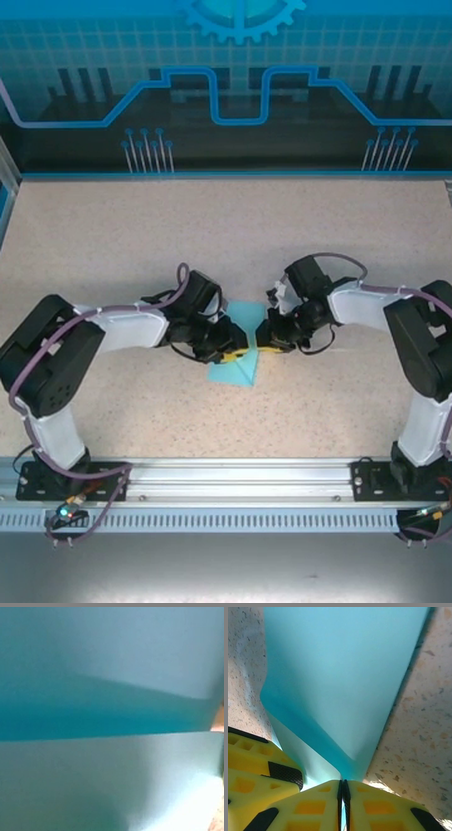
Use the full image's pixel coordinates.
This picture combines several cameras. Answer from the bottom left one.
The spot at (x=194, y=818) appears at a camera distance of 0.14 m.
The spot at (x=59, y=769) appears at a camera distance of 0.09 m.
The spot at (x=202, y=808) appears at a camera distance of 0.14 m.
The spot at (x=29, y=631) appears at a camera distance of 0.07 m.
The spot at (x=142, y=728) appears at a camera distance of 0.10 m.
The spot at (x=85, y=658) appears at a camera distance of 0.08 m.
